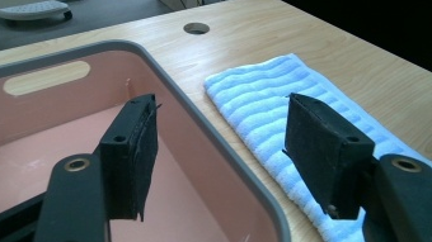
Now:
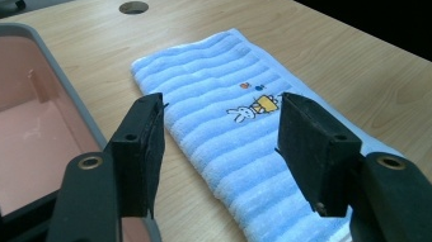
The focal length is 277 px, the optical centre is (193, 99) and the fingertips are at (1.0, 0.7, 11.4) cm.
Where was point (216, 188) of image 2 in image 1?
[291, 190]
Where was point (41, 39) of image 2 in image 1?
[149, 55]
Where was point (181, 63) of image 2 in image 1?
[248, 82]
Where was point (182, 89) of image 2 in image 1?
[252, 104]
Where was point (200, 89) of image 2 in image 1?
[267, 105]
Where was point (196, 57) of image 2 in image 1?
[260, 77]
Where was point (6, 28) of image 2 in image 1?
[119, 44]
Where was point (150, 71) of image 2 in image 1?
[222, 87]
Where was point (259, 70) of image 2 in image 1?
[318, 92]
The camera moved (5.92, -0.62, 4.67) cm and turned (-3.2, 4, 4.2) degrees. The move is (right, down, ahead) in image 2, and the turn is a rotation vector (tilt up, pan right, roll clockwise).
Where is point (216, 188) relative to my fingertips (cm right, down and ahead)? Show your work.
Same point in image 1: (291, 190)
Lens distortion: small
Corrected for the turn = (291, 190) rotated by (3.2, -4, -4.2) degrees = (274, 165)
Parallax in x = 274 − 216 = 58 px
Pixels from centre = 274 − 193 = 81 px
Depth = (focal length × move right − pixels from centre × move ahead) ÷ parallax = (277 × 5.92 − 81 × 4.67) ÷ 58 = (1639.84 − 378.27) ÷ 58 = 1261.57 ÷ 58 = 21.8 cm
Right of the camera = (x − centre x) × depth ÷ focal length = (216 − 193) × 21.8 ÷ 277 = 1.8 cm
Down from the camera = (y − centre y) × depth ÷ focal length = (188 − 99) × 21.8 ÷ 277 = 7.0 cm
From the fingertips = (right, down, depth) − fingertips = (1.8, 7.0, 21.8) − (1.0, 0.7, 11.4) = (0.8, 6.3, 10.4) cm
Would closing now pinch that exact spot? no
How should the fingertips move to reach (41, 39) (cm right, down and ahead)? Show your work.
Same point in image 1: (149, 55)
Lens distortion: small
Corrected for the turn = (149, 55) rotated by (3.2, -4, -4.2) degrees = (125, 42)
Parallax in x = 125 − 41 = 84 px
Pixels from centre = 125 − 193 = -68 px
Depth = (focal length × move right − pixels from centre × move ahead) ÷ parallax = (277 × 5.92 − (-68) × 4.67) ÷ 84 = (1639.84 − (-317.56)) ÷ 84 = 1957.4 ÷ 84 = 23.3 cm
Right of the camera = (x − centre x) × depth ÷ focal length = (41 − 193) × 23.3 ÷ 277 = -12.8 cm
Down from the camera = (y − centre y) × depth ÷ focal length = (39 − 99) × 23.3 ÷ 277 = -5.0 cm
From the fingertips = (right, down, depth) − fingertips = (-12.8, -5.0, 23.3) − (1.0, 0.7, 11.4) = (-13.8, -5.7, 11.9) cm
Would closing now pinch that exact spot? no
